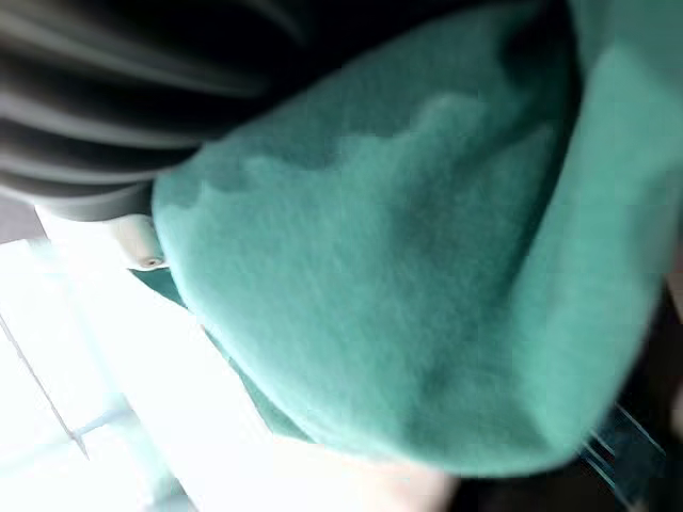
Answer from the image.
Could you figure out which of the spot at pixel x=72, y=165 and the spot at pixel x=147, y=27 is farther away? The spot at pixel x=72, y=165
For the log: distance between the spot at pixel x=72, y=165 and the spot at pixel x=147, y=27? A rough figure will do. 4 cm
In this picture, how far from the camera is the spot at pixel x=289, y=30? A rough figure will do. 6 cm
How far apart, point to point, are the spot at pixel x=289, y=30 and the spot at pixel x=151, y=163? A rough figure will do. 4 cm
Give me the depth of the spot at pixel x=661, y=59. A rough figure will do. 8 cm
